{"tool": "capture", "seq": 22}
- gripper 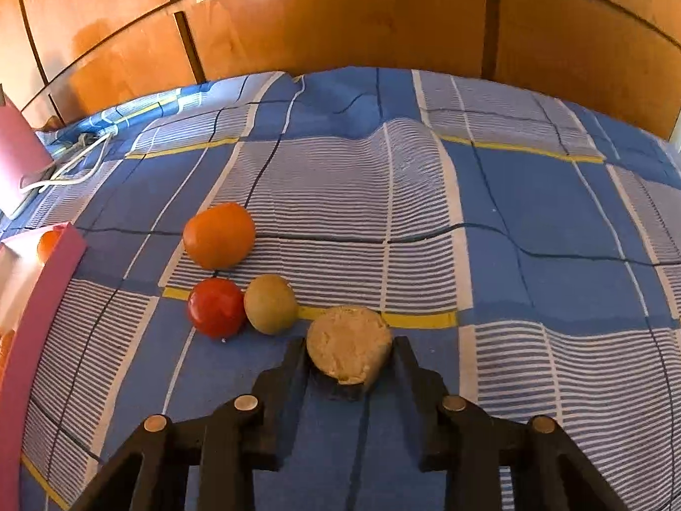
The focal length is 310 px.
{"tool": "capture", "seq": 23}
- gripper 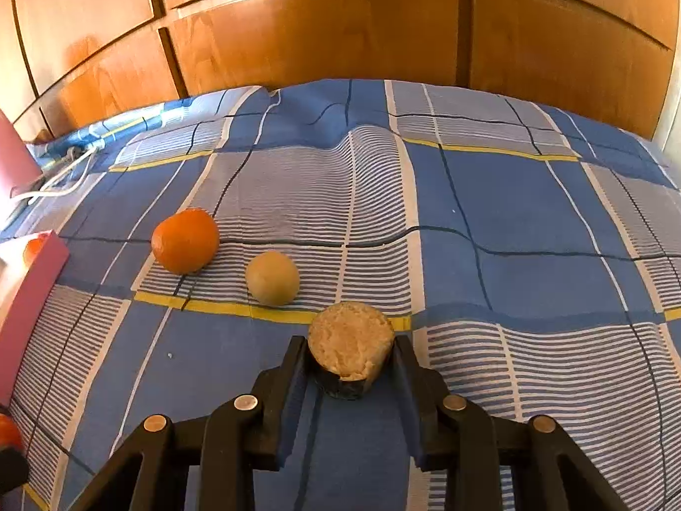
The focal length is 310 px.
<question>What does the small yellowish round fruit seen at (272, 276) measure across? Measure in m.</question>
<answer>0.026</answer>
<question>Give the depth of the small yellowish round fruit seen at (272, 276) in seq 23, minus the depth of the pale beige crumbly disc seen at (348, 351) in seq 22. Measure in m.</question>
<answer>0.031</answer>
